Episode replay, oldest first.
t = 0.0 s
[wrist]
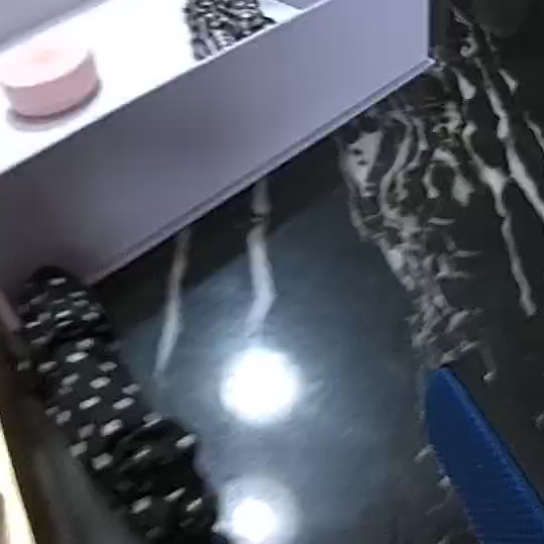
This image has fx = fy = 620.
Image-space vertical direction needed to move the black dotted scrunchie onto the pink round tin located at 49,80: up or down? up
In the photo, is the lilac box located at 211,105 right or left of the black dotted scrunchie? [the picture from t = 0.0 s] right
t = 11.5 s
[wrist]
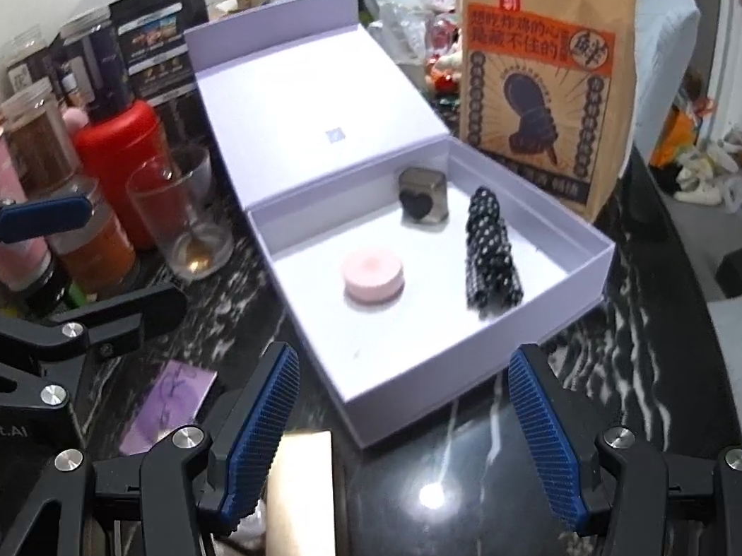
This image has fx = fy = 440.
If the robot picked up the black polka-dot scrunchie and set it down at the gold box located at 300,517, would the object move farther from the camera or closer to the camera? closer
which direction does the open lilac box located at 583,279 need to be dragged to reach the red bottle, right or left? left
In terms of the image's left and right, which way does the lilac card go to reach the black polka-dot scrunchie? right
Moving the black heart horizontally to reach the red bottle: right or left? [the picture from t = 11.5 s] left
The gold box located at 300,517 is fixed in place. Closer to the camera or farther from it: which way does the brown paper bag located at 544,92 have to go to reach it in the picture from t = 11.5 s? closer
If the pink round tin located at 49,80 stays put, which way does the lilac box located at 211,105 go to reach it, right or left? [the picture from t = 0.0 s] left
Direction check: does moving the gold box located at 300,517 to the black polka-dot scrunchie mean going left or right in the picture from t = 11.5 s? right
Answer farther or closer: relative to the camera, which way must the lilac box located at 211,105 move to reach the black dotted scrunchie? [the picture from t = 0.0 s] closer
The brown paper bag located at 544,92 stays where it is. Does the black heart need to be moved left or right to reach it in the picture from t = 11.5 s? right
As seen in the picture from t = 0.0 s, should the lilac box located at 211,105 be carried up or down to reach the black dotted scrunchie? down
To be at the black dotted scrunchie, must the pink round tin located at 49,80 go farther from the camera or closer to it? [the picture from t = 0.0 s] closer
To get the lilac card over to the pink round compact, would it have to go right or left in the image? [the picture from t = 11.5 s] right
